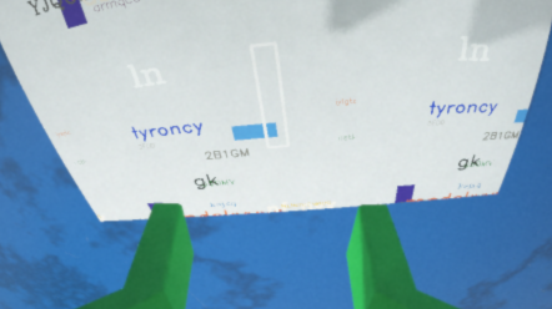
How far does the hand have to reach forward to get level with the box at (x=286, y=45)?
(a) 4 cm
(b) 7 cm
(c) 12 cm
b

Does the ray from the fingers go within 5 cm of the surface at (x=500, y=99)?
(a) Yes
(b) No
b

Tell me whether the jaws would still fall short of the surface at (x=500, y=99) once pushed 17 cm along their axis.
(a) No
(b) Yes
a

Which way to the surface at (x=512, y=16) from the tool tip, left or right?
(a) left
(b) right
b

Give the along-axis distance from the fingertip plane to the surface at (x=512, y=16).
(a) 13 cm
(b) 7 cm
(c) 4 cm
b

